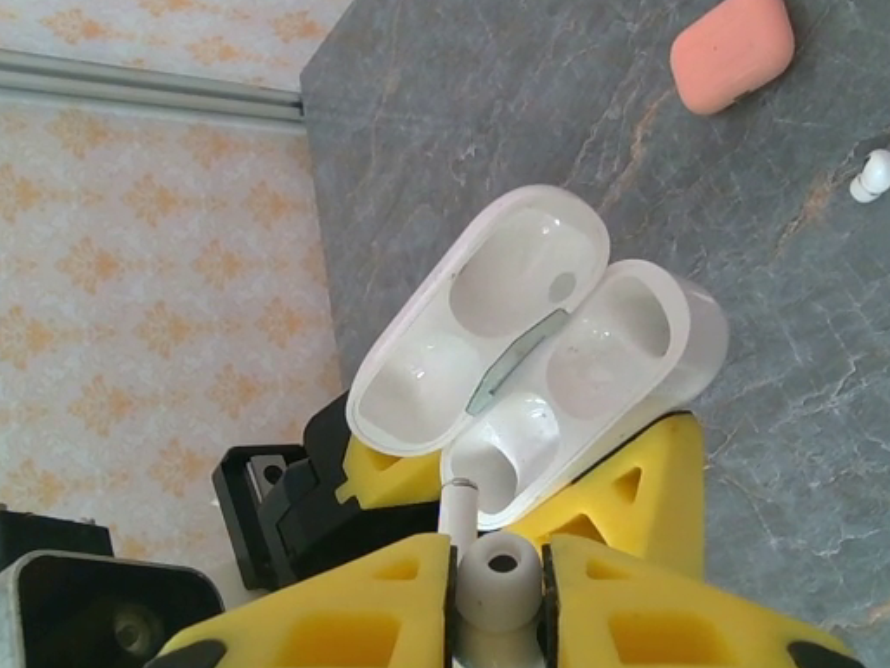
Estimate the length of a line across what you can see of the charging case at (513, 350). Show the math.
Real size ≈ 4.3 cm
Edge pixels: (425, 282), (626, 438)
Size in the image = √((626 - 425)² + (438 - 282)²) = 254 px
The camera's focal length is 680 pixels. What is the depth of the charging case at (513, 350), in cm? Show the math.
Distance from the camera = focal length · real size / size in the image = 680 · 4.3 / 254 = 11.5 cm
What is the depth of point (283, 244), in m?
0.801
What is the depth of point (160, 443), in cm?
67.9
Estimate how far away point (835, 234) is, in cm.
29.8
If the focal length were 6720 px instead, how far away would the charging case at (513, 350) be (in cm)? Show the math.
Distance from the camera = focal length · real size / size in the image = 6720 · 4.3 / 254 = 113.8 cm
